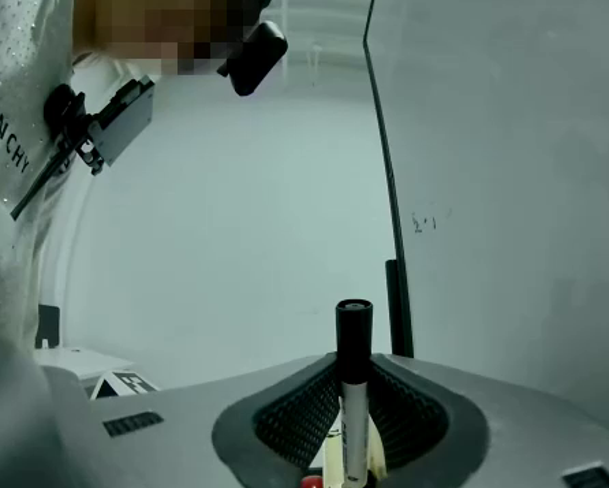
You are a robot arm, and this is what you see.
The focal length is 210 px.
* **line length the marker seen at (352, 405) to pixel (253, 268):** 1084 millimetres
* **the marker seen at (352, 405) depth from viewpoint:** 95 millimetres
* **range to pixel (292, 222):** 1180 millimetres
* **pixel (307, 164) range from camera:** 1263 millimetres
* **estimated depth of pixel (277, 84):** 1454 millimetres
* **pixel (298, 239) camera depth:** 1158 millimetres
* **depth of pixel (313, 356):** 1032 millimetres
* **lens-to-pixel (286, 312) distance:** 1083 millimetres
